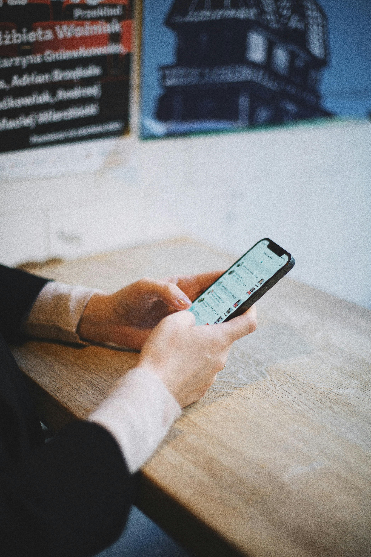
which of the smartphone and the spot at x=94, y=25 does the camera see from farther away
The spot at x=94, y=25.

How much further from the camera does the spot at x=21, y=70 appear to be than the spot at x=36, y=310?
~16.1 cm.

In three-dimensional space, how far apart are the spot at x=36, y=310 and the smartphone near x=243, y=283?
~25.2 cm.

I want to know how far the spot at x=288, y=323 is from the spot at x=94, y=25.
~52.3 cm.

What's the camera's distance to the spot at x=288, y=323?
~88.5 cm.

